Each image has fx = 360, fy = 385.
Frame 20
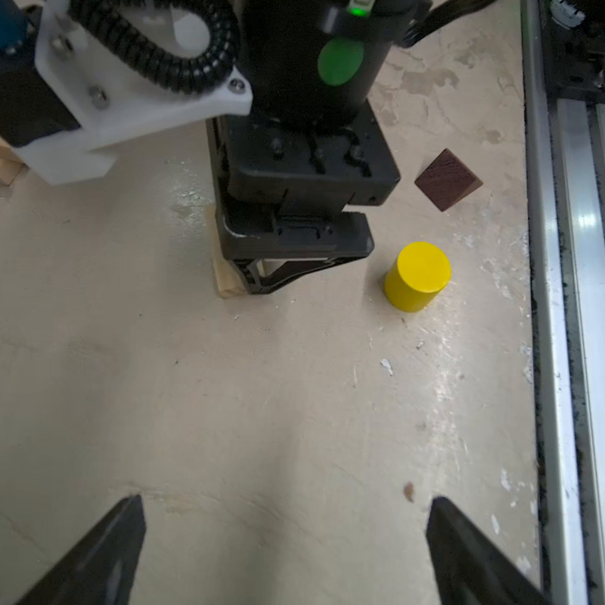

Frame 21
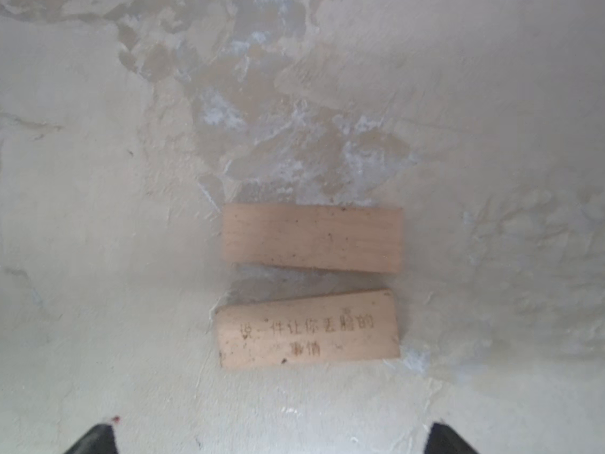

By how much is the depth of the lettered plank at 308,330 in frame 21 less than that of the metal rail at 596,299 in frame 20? 77 mm
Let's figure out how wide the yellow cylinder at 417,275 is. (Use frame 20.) 28 mm
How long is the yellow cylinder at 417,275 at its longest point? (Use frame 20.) 41 mm
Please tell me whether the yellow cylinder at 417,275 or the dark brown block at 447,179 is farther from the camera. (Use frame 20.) the dark brown block
